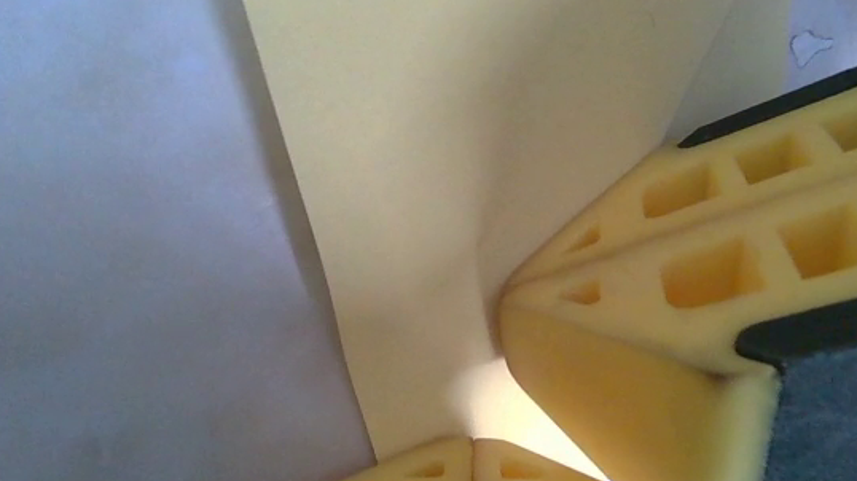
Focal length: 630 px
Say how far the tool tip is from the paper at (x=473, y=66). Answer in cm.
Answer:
5.8 cm
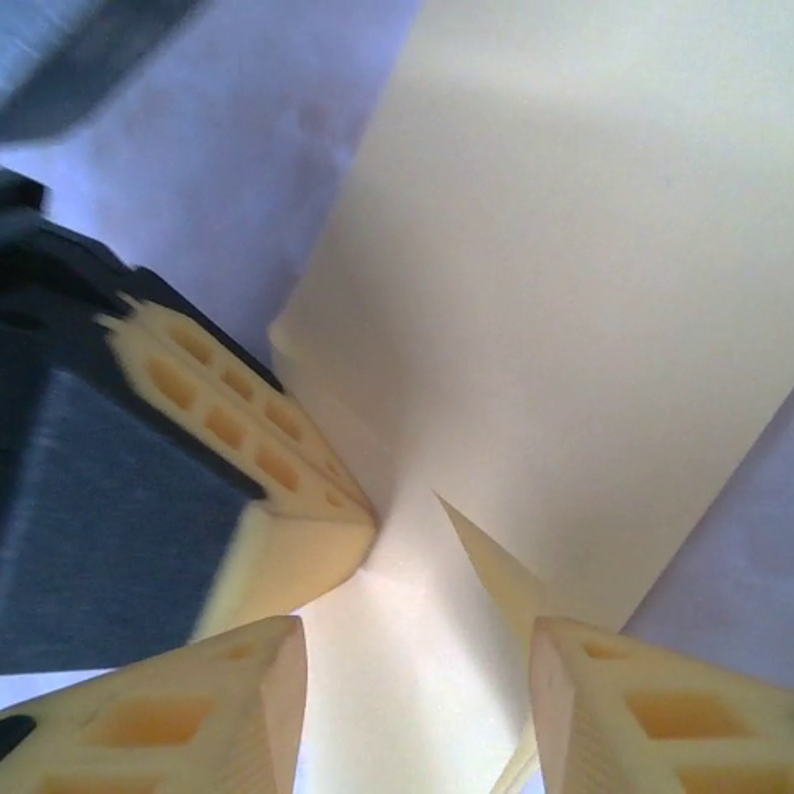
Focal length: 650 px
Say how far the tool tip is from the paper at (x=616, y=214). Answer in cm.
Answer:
7.6 cm
